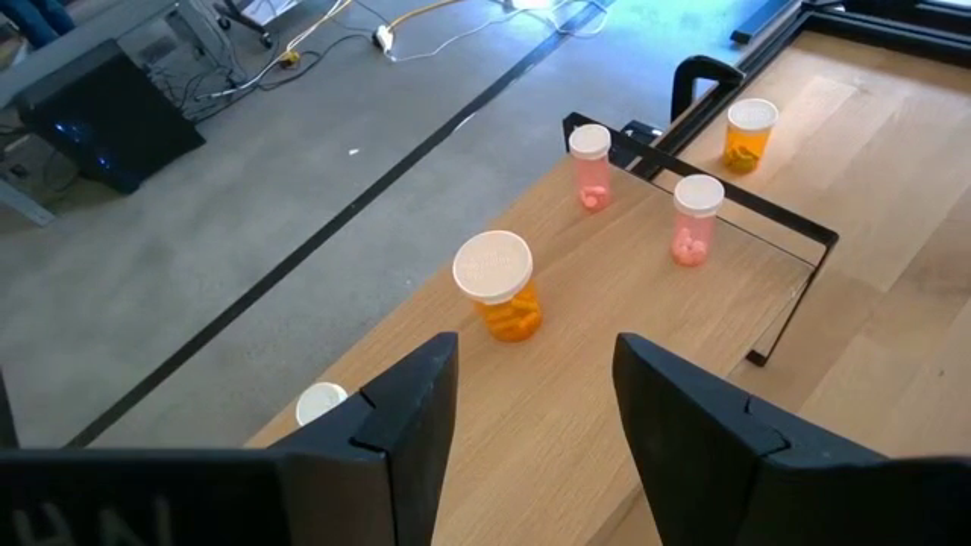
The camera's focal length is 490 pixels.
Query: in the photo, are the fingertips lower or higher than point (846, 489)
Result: Higher.
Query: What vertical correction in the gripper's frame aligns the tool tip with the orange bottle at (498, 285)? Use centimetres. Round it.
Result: Down 4 cm.
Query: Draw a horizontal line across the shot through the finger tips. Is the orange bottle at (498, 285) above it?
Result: Yes.
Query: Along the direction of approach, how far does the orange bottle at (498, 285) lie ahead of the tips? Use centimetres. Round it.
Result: Roughly 16 cm.
